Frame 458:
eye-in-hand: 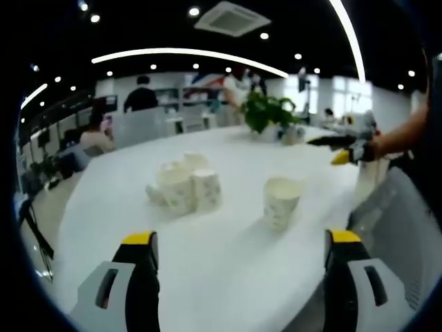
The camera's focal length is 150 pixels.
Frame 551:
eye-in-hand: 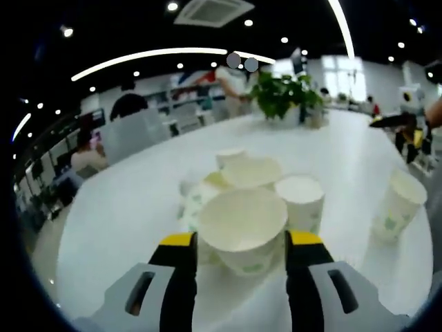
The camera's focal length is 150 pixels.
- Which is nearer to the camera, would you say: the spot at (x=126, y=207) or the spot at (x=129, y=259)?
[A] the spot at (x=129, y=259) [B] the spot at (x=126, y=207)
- [A]
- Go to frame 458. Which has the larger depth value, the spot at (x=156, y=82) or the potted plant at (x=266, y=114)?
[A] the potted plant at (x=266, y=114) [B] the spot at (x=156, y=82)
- [B]
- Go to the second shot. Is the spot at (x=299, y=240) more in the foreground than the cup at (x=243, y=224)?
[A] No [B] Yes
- [B]
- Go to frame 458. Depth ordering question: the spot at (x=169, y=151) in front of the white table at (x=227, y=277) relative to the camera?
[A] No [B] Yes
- [A]
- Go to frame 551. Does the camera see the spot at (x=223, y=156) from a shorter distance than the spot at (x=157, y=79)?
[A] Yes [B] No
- [A]
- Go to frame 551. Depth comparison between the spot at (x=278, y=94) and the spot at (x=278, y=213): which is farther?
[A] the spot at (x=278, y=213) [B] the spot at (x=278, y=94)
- [B]
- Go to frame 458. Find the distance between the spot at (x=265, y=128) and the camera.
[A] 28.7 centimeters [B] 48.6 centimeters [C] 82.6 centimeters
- [C]
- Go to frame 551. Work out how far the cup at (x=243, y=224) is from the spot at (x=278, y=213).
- 2.9 centimeters
